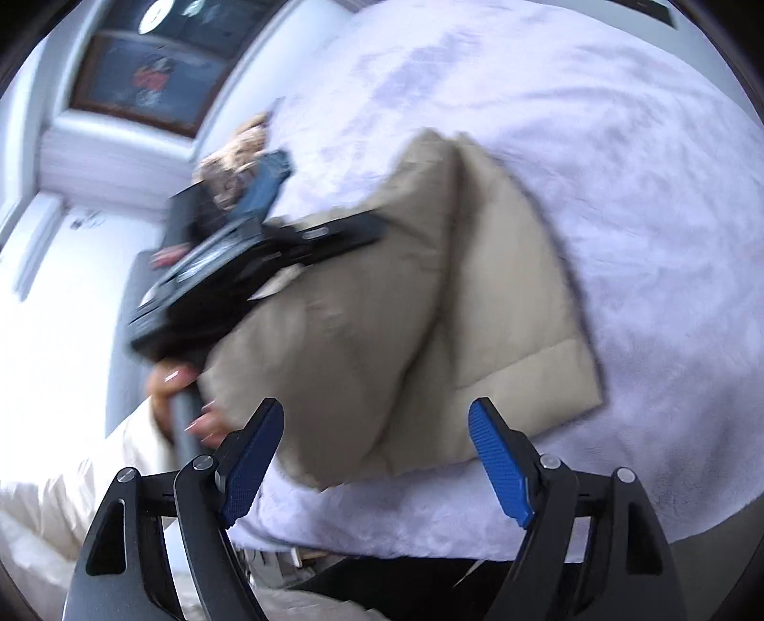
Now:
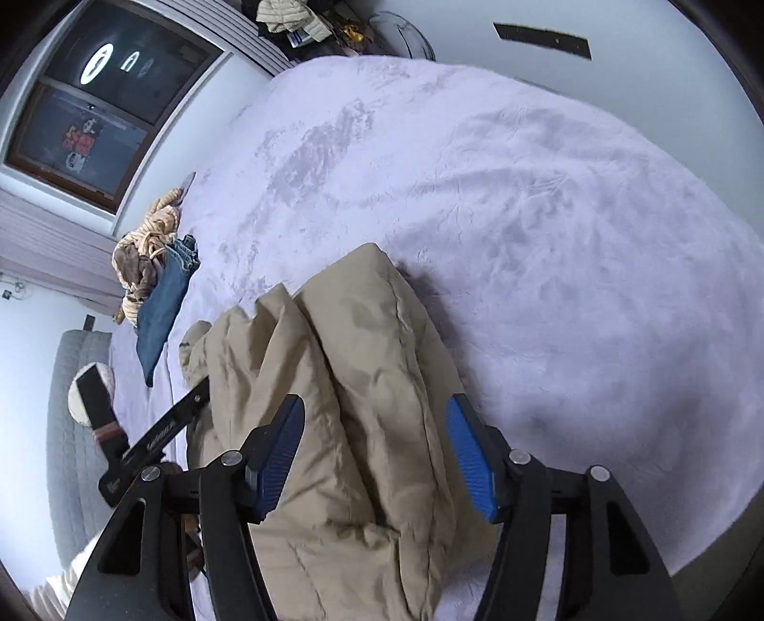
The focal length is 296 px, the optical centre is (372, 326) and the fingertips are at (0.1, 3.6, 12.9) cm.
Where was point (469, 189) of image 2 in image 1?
[574, 99]
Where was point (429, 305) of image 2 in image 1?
[545, 184]
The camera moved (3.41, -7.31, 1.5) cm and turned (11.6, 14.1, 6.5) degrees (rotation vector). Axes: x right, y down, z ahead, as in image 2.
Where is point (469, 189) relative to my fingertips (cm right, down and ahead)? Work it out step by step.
In image 1: (574, 99)
Lens distortion: too large to triangulate
Depth ≈ 23.7 cm
Right of the camera ≈ 8.8 cm
Down from the camera ≈ -12.4 cm
Offset = (right, down, depth) - fingertips = (8.8, -12.4, 23.7) - (0.1, 3.6, 12.9) = (8.7, -16.0, 10.8) cm
Between the fingers? no
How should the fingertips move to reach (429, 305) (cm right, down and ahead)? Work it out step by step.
In image 1: (545, 184)
Lens distortion: too large to triangulate
Depth ≈ 23.5 cm
Right of the camera = (x - centre x) × depth / focal length = (429 - 372) × 23.5 / 296 = 4.5 cm
Down from the camera = (y - centre y) × depth / focal length = (305 - 326) × 23.5 / 296 = -1.7 cm
Offset = (right, down, depth) - fingertips = (4.5, -1.7, 23.5) - (0.1, 3.6, 12.9) = (4.4, -5.3, 10.6) cm
Between the fingers? no
